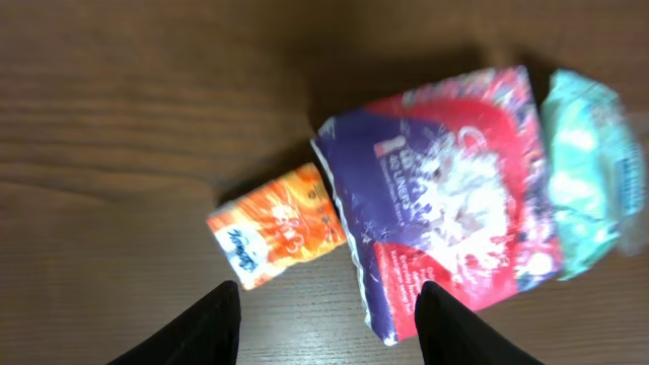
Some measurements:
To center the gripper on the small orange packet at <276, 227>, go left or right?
Confirmed: left.
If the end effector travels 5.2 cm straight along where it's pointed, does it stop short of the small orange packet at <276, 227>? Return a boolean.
true
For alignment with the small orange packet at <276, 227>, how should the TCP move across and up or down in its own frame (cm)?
Go 3.0 cm left and 3.9 cm down.
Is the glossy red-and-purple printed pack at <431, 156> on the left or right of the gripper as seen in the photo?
Right, I think.
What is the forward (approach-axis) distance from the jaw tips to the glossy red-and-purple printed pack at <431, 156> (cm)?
Around 8.8 cm forward.
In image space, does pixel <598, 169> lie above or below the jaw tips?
Pixel <598, 169> appears above the jaw tips in the image.
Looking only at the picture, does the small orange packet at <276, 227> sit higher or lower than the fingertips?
The small orange packet at <276, 227> is higher in the picture.
